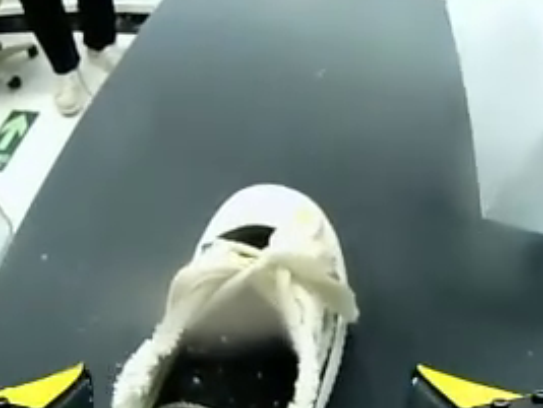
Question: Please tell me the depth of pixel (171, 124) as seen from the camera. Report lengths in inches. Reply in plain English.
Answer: In camera coordinates, pixel (171, 124) has a depth of 14.1 inches.

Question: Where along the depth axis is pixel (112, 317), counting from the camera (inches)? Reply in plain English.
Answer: The image puts pixel (112, 317) at a depth of 10.2 inches.

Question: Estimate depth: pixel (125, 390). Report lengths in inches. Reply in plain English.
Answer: Relative to the camera, pixel (125, 390) sits at a depth of 5.8 inches.

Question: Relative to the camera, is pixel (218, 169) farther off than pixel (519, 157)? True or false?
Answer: True

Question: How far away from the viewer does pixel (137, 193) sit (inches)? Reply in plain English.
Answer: The distance between the lens and pixel (137, 193) is 12.4 inches.

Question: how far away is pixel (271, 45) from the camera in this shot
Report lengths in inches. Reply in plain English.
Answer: The range from the camera to pixel (271, 45) is 17.1 inches.

